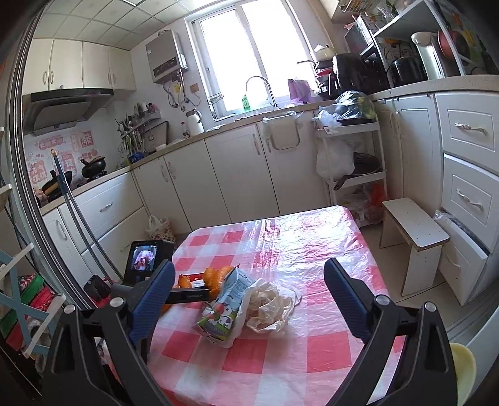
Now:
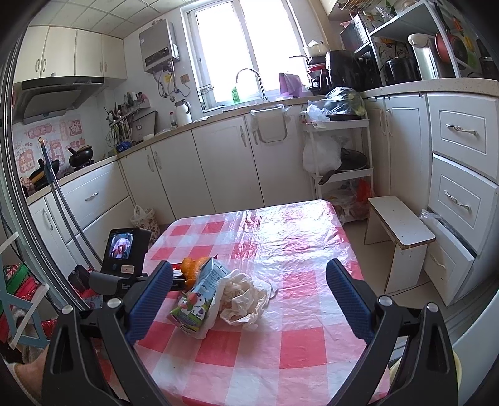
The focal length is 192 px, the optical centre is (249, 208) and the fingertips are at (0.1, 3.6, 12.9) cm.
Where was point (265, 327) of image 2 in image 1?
[292, 334]
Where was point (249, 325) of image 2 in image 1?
[276, 332]
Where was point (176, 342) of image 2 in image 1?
[201, 352]
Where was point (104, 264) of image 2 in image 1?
[127, 276]
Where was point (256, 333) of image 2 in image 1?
[283, 339]
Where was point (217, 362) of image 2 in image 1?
[244, 370]
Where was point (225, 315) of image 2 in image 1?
[251, 323]
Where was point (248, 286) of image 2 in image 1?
[274, 294]
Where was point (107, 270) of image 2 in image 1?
[129, 282]
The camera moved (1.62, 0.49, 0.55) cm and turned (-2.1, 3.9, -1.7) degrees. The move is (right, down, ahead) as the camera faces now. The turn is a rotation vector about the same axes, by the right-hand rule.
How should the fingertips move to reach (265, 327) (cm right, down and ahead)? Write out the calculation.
Match in image 1: (292, 334)
Lens distortion: too large to triangulate
Depth ~ 22.3 cm
Right of the camera ~ 2.2 cm
Down from the camera ~ 16.1 cm
From the fingertips = (right, down, depth) - fingertips = (2.2, 16.1, 22.3) - (0.1, 3.6, 12.9) = (2.1, 12.5, 9.4) cm
Between the fingers? no
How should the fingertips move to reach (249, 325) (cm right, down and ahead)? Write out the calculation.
Match in image 1: (276, 332)
Lens distortion: too large to triangulate
Depth ~ 21.0 cm
Right of the camera ~ 0.0 cm
Down from the camera ~ 14.7 cm
From the fingertips = (right, down, depth) - fingertips = (0.0, 14.7, 21.0) - (0.1, 3.6, 12.9) = (-0.1, 11.1, 8.1) cm
Between the fingers? no
